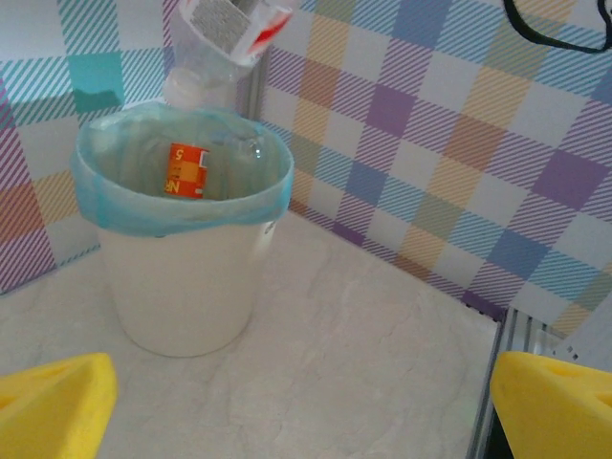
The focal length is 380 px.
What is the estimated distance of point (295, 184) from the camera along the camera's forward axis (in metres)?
0.988

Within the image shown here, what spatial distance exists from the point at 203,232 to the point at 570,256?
2.262 ft

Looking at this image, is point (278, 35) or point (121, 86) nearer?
point (121, 86)

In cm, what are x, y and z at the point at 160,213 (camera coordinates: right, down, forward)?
(-14.1, -1.7, 37.6)

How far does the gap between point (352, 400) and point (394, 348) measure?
13.6 centimetres

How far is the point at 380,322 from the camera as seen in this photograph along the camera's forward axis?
702 mm

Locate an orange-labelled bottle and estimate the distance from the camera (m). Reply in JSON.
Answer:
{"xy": [186, 170], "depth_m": 0.554}

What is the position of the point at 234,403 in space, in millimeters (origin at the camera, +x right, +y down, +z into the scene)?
(-93, 244, 529)

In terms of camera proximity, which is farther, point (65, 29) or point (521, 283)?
point (521, 283)

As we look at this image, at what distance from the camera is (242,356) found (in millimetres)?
591

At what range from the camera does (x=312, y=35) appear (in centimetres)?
79.4

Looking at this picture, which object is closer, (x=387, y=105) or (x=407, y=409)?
(x=407, y=409)

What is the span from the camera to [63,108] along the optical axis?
0.564 metres

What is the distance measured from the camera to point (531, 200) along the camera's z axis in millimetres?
701

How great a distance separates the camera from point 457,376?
637 mm

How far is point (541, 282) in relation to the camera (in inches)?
29.70

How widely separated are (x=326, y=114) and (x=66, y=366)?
83.6 centimetres

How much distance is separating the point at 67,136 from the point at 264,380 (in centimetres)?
49.1
